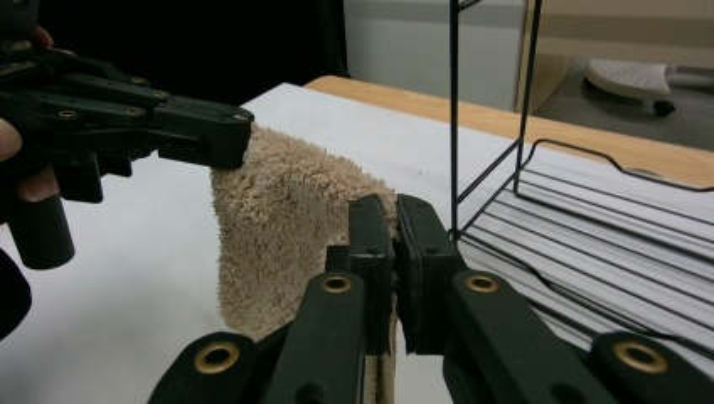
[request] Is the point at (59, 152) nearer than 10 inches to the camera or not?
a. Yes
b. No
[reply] a. Yes
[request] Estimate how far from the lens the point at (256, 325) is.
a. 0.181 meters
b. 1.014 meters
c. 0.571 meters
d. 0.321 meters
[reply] a. 0.181 meters
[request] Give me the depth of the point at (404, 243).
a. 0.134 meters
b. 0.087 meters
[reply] b. 0.087 meters
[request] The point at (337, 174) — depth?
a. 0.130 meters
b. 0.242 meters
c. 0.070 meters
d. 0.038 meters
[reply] a. 0.130 meters
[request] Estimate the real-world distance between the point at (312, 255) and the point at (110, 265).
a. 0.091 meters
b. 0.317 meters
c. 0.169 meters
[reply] b. 0.317 meters
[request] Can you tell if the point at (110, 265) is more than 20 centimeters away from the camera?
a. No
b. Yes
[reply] b. Yes
